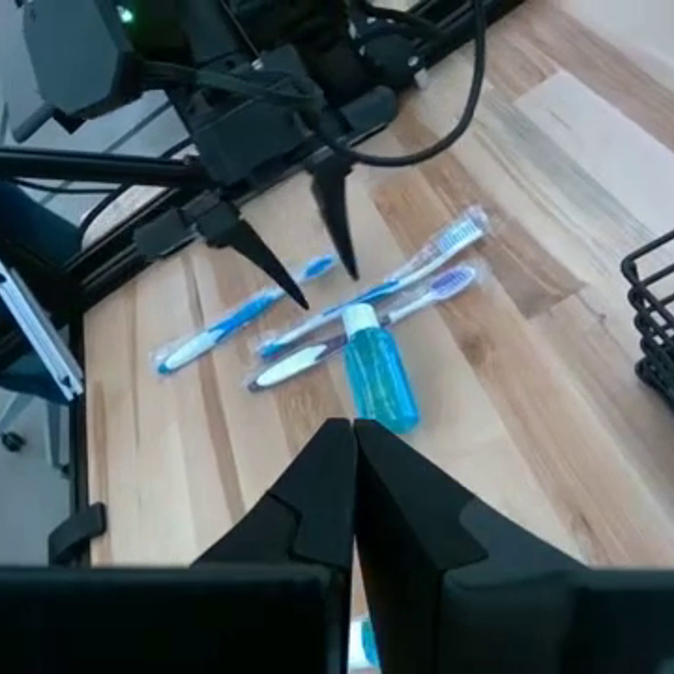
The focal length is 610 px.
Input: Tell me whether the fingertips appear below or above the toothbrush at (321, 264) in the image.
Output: Below
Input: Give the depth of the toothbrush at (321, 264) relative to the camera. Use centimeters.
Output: About 48 centimeters
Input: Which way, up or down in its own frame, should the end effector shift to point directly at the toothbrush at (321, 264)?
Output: Down
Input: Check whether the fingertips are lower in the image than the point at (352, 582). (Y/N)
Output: N
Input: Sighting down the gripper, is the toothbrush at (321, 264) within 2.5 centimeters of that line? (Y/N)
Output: N
